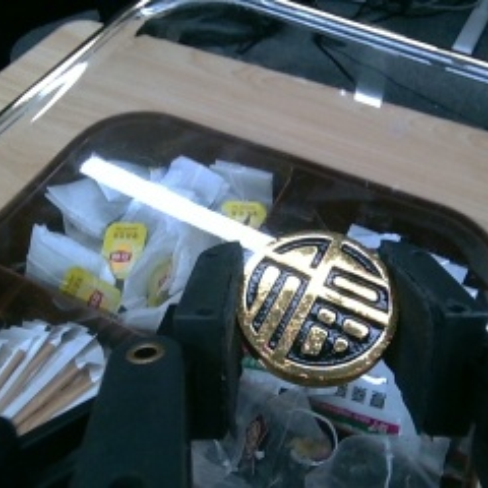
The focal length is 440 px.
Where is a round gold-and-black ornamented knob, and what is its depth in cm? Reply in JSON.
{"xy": [318, 314], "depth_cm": 8.9}
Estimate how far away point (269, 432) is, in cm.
17.9
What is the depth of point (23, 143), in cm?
35.1
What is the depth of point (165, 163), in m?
0.279
